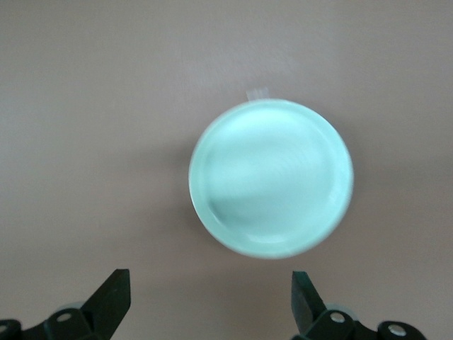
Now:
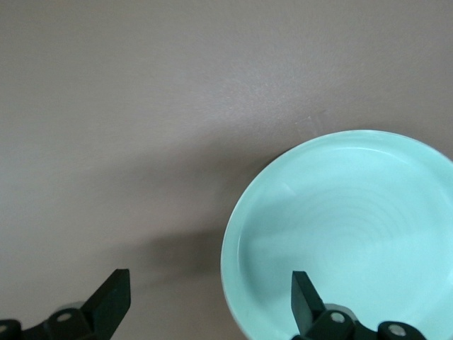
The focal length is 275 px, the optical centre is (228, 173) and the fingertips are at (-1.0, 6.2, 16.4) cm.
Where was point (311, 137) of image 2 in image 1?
[254, 102]
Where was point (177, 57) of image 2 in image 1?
[177, 40]
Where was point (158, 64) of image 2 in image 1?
[164, 42]
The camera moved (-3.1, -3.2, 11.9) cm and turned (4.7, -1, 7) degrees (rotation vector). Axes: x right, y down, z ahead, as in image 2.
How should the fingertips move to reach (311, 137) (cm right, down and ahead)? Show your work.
Same point in image 1: (254, 102)
Lens distortion: small
Corrected for the turn = (254, 102) rotated by (-4.7, 1, -7) degrees = (251, 123)
Disparity in x = 251 - 311 = -60 px
Pixels from centre = 251 - 228 = 23 px
Depth = (focal length * move right - pixels from centre * move ahead) / disparity = (275 * (-3.1) - 23 * 11.9) / (-60) = (-852.5 - 273.7) / (-60) = -1126.2 / (-60) = 18.8 cm
Right of the camera = (x - centre x) * depth / focal length = (311 - 228) * 18.8 / 275 = 5.7 cm
Down from the camera = (y - centre y) * depth / focal length = (137 - 173) * 18.8 / 275 = -2.5 cm
Offset = (right, down, depth) - fingertips = (5.7, -2.5, 18.8) - (-1.0, 6.2, 16.4) = (6.7, -8.7, 2.4) cm
Is that point where the fingertips would close? no
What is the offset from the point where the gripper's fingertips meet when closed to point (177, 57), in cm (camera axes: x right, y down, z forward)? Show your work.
Same point in image 1: (177, 40)
Lens distortion: small
Corrected for the turn = (177, 40) rotated by (-4.7, 1, -7) degrees = (170, 74)
Disparity in y = 74 - 57 = 17 px
Pixels from centre = 74 - 173 = -99 px
Depth = (focal length * move down - pixels from centre * move ahead) / disparity = (275 * (-3.2) - (-99) * 11.9) / 17 = (-880 - (-1178.1)) / 17 = 298.1 / 17 = 17.5 cm
Right of the camera = (x - centre x) * depth / focal length = (177 - 228) * 17.5 / 275 = -3.2 cm
Down from the camera = (y - centre y) * depth / focal length = (57 - 173) * 17.5 / 275 = -7.4 cm
Offset = (right, down, depth) - fingertips = (-3.2, -7.4, 17.5) - (-1.0, 6.2, 16.4) = (-2.2, -13.6, 1.1) cm
Is that point where the fingertips would close? no
